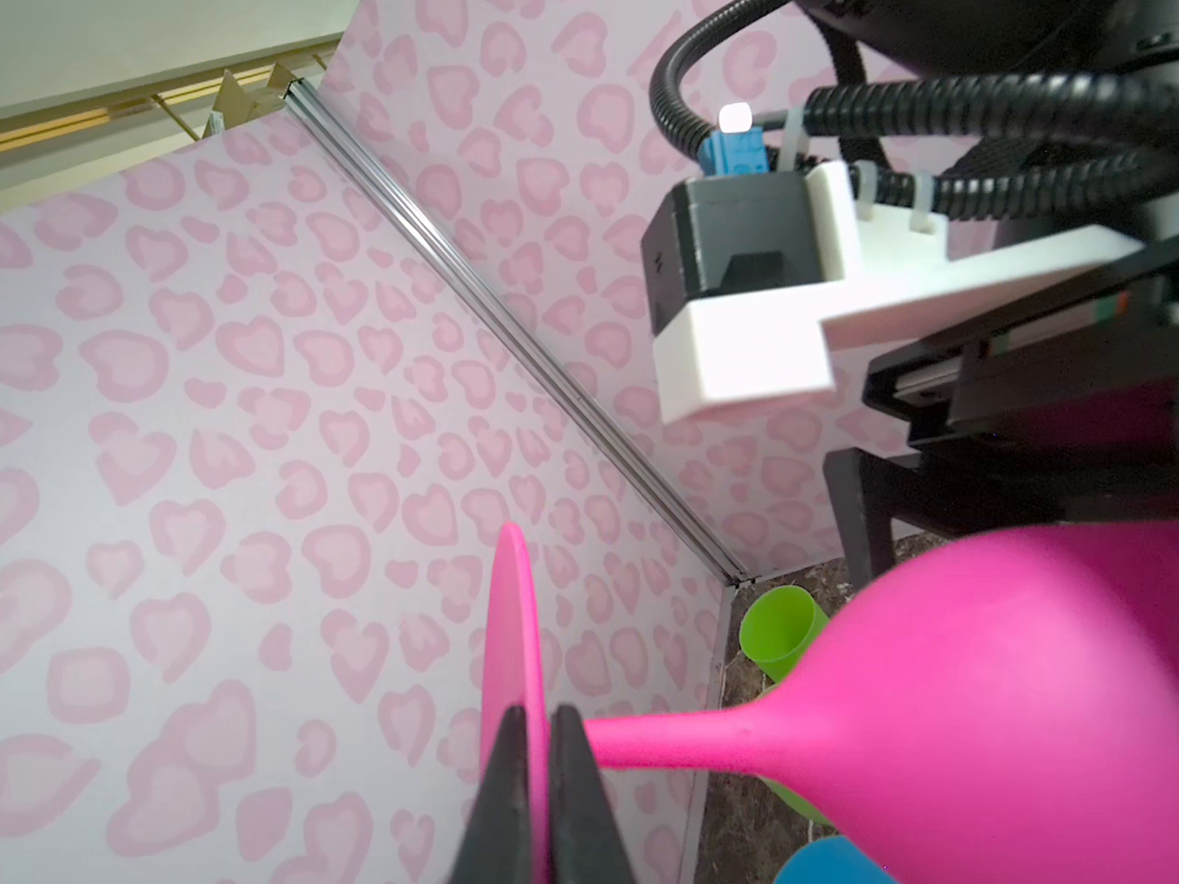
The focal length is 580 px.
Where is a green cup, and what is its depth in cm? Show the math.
Pixel: (786, 620)
Opposite edges: (752, 661), (808, 593)
Span in pixels = sqrt((808 - 752)**2 + (661 - 593)**2) = 88 px
Actual span ~ 8.6 cm
Depth = focal length * actual span / span in pixels = 580 * 8.6 / 88 = 56.7 cm
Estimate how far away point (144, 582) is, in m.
0.49
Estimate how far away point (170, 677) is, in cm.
46.9
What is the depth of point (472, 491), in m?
0.73
